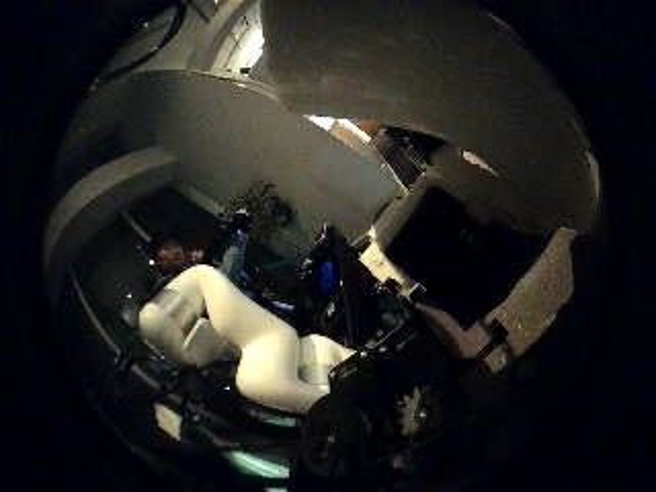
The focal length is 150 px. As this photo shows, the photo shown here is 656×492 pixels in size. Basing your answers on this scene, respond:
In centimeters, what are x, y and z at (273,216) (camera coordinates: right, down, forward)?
(-76.3, -39.3, 220.2)

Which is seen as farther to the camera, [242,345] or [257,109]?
[257,109]

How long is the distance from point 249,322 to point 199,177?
9.337ft

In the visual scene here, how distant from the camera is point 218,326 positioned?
20.0 cm

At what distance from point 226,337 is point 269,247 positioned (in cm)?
257.8

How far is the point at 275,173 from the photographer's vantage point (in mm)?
1841

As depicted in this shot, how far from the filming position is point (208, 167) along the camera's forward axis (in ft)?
6.02

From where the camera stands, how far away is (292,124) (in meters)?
1.46

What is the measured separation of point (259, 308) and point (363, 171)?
184.5 centimetres

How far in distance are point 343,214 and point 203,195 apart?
235.3cm

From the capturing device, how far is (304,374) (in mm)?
230

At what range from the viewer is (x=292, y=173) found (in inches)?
71.78

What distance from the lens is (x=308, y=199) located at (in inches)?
79.85

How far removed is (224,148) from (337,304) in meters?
2.35

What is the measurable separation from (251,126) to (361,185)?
5.129 feet

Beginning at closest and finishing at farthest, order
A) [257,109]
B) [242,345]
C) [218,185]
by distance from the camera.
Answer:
[242,345] < [257,109] < [218,185]

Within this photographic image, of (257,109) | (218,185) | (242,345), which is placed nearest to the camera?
(242,345)

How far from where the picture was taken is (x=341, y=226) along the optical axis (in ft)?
7.26

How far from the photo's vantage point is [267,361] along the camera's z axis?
176mm

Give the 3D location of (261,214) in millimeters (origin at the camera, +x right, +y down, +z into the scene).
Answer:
(-957, -429, 2195)

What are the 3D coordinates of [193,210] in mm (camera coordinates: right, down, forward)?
(-2226, -555, 2083)

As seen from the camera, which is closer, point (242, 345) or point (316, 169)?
point (242, 345)
